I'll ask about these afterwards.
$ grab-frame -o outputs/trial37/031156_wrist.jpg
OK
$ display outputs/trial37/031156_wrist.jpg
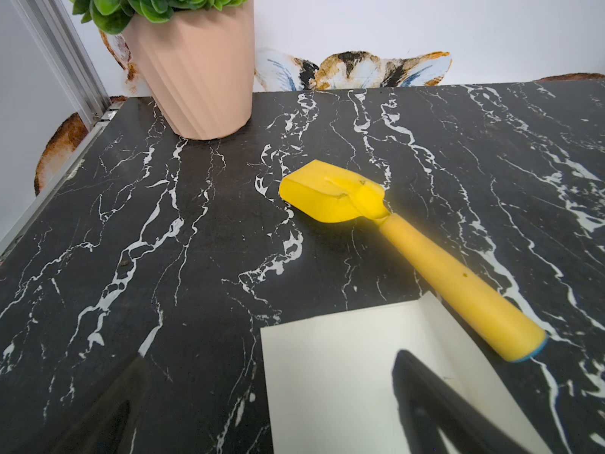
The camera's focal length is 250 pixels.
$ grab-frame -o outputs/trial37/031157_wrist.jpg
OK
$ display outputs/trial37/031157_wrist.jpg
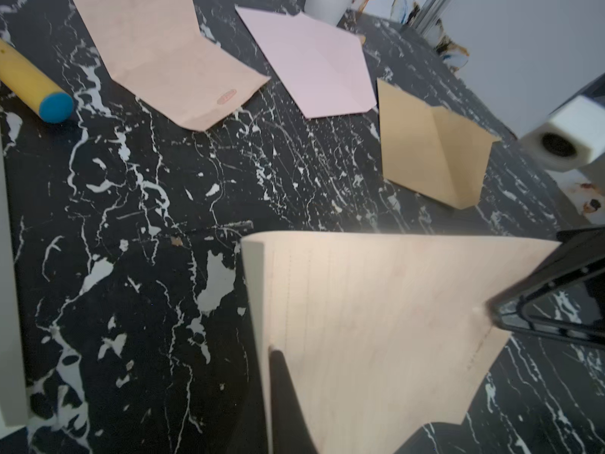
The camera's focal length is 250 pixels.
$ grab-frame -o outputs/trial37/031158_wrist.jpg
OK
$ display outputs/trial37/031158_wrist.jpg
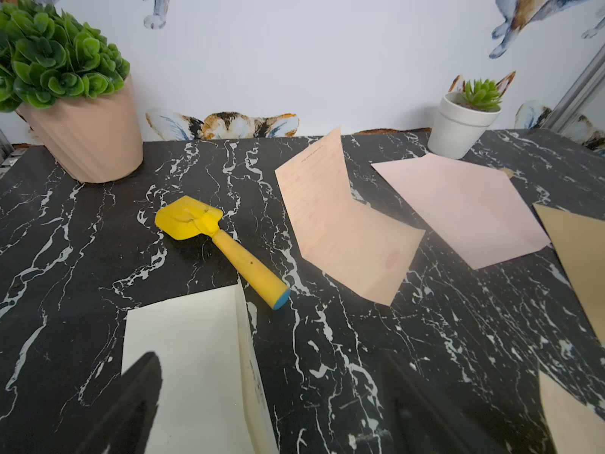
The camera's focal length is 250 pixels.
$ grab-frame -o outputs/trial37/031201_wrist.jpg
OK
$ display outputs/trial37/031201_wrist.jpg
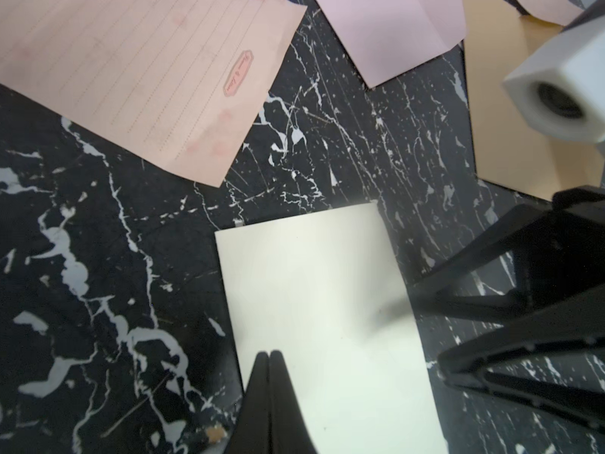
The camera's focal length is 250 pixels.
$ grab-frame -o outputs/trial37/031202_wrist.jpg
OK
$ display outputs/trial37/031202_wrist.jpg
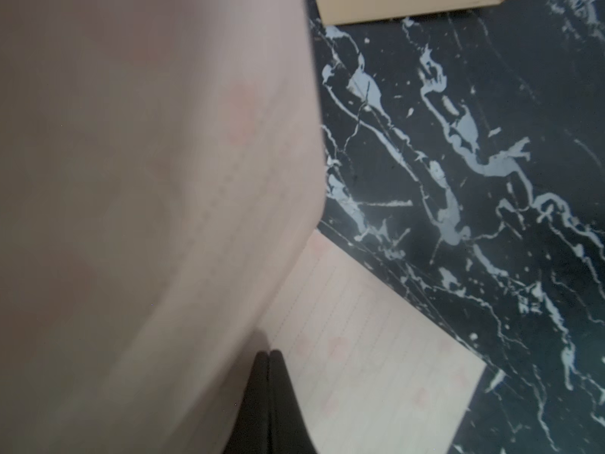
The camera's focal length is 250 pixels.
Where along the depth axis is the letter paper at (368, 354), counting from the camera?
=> 0.116 m
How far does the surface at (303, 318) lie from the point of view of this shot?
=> 0.106 m
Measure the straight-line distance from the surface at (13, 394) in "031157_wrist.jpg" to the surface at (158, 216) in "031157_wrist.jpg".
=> 0.112 m
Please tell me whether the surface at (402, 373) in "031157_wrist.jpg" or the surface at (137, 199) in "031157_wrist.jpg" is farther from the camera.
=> the surface at (137, 199) in "031157_wrist.jpg"
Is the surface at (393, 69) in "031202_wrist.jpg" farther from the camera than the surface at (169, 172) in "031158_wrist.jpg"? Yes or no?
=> no
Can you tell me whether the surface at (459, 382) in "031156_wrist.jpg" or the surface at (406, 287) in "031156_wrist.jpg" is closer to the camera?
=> the surface at (459, 382) in "031156_wrist.jpg"
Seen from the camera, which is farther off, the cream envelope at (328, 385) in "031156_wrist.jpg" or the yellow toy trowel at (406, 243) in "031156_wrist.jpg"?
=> the yellow toy trowel
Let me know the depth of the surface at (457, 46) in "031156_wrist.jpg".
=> 0.375 m
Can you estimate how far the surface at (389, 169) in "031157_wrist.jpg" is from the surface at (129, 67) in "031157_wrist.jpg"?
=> 0.301 m
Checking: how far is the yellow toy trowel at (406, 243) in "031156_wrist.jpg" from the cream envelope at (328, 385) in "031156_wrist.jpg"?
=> 0.100 m
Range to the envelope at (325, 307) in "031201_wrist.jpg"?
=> 0.139 m
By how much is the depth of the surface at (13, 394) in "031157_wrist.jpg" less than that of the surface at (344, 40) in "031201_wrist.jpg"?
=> 0.082 m
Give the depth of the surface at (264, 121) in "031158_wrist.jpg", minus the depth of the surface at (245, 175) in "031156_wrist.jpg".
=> 0.234 m
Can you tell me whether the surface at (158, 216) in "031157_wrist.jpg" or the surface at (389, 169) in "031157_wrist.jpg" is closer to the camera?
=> the surface at (158, 216) in "031157_wrist.jpg"
